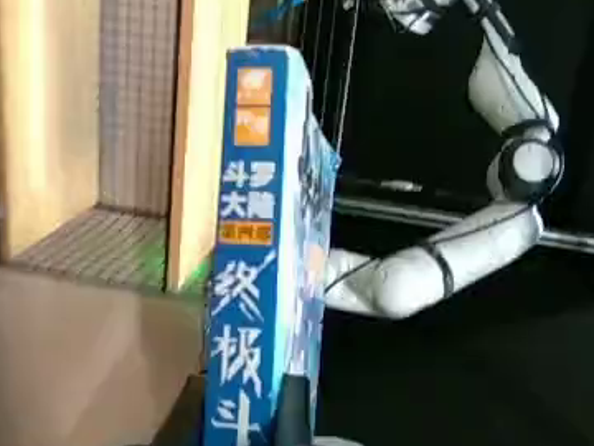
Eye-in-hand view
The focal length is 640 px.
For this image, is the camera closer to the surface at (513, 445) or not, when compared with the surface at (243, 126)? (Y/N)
N.
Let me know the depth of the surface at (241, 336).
Roughly 5.0 inches.
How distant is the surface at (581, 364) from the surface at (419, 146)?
Best guess: 24.7 inches.
